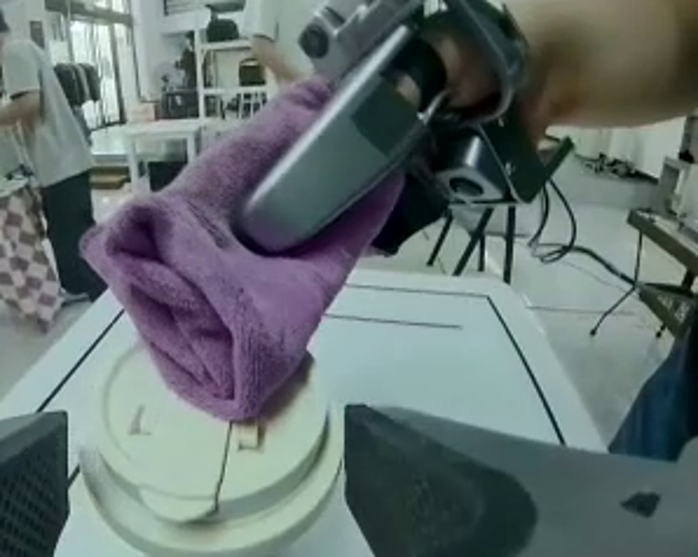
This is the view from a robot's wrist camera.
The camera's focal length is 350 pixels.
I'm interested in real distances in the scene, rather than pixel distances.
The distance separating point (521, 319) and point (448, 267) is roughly 2.096 m.
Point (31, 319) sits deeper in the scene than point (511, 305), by 0.582 m.
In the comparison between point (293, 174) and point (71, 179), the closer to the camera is point (293, 174).
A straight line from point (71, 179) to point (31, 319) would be 0.713 m long.
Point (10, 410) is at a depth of 0.244 m.
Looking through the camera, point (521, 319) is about 0.576 m away.
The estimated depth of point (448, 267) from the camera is 2.624 m.
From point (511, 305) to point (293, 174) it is 0.572 m.
